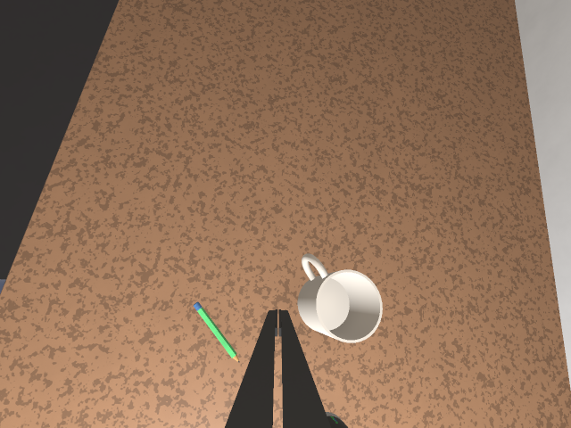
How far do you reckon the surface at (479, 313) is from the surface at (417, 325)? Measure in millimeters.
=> around 115 mm
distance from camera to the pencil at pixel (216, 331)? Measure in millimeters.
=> around 395 mm
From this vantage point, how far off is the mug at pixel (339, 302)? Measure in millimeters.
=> around 439 mm
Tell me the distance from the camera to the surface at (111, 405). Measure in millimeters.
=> around 360 mm
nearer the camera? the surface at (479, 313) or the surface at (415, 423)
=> the surface at (415, 423)
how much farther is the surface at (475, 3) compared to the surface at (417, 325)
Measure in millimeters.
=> around 239 mm
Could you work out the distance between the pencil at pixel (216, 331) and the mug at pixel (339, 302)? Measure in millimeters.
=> around 183 mm
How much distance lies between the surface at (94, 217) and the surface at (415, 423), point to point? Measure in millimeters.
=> around 548 mm
